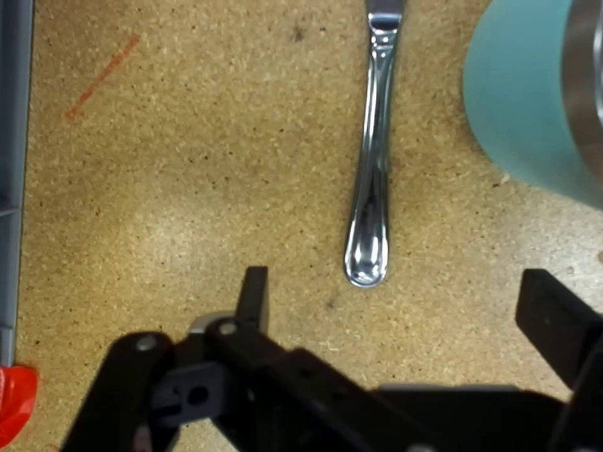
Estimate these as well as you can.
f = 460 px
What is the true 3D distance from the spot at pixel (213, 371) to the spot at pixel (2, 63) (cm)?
The 3D distance between the spot at pixel (213, 371) and the spot at pixel (2, 63) comes to 18.9 centimeters.

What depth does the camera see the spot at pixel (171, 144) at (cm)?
The spot at pixel (171, 144) has a depth from the camera of 22.2 centimeters.

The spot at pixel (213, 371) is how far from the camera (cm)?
The distance between the lens and the spot at pixel (213, 371) is 11.1 centimeters.

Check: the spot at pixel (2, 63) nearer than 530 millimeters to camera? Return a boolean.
True

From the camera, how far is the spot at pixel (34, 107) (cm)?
From where the picture was taken, the spot at pixel (34, 107) is about 22.6 centimeters away.

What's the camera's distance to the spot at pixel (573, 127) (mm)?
In this image, the depth of the spot at pixel (573, 127) is roughly 96 millimeters.

